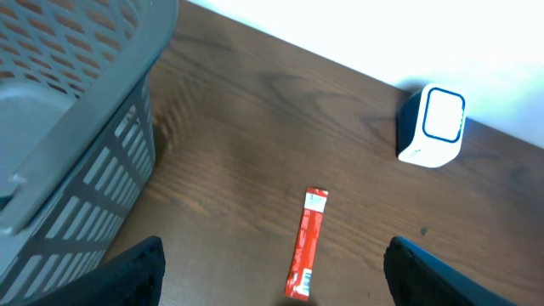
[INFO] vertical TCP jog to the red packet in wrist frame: Down: 26.0 centimetres
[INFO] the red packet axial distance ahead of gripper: 18.7 centimetres
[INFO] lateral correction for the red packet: Right
